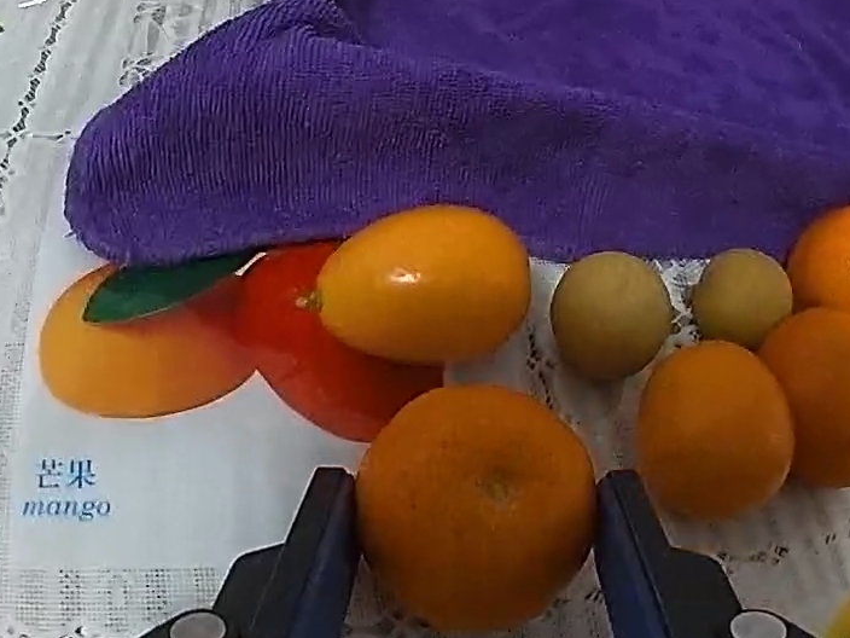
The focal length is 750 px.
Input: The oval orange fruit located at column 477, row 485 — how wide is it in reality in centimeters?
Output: 3.6 centimetres
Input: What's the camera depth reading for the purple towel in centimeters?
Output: 23.8 centimetres
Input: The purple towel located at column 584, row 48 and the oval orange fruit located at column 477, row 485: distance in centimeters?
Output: 17.7 centimetres
